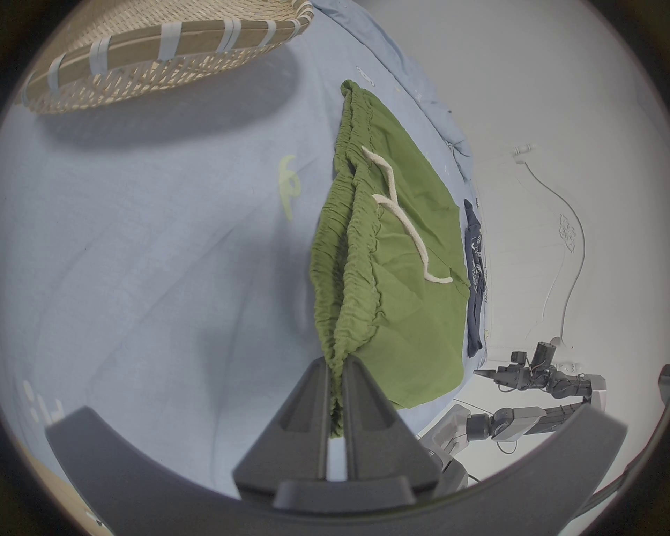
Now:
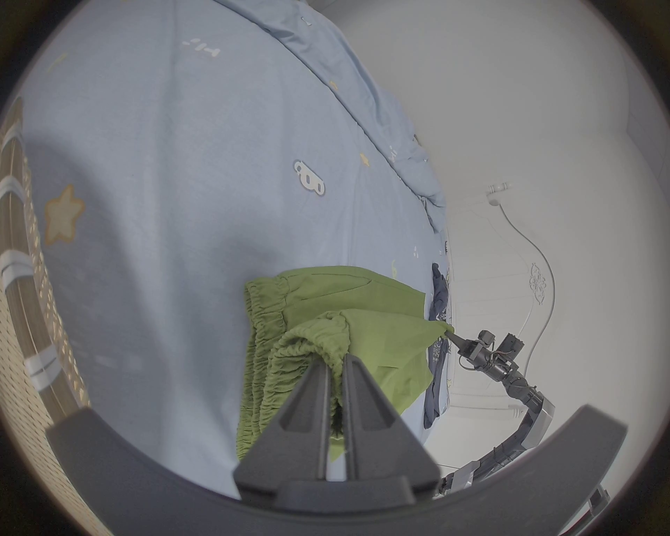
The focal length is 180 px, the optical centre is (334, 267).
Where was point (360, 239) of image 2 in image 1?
[400, 120]
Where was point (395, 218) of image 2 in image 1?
[425, 134]
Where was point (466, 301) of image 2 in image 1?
[499, 251]
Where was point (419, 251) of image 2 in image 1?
[449, 174]
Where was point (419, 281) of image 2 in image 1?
[452, 194]
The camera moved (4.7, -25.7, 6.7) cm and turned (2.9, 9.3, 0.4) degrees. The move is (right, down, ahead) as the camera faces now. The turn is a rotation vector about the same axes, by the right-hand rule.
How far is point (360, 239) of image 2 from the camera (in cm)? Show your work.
Same point in image 1: (400, 120)
Lens distortion: too large to triangulate
Depth ≈ 27.4 cm
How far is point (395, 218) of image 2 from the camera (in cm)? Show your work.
Same point in image 1: (425, 134)
Lens distortion: too large to triangulate
Depth ≈ 41.5 cm
